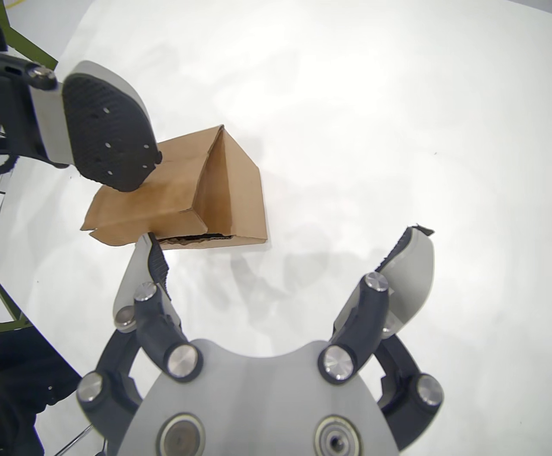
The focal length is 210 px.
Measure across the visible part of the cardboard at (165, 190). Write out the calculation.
Physical size ≈ 13.1 cm
Edges: (94, 197), (260, 182)
Apparent size = √((260 - 94)² + (197 - 182)²) = 167 px
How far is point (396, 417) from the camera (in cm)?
5.9
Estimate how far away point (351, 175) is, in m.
0.202
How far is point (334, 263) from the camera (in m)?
0.198
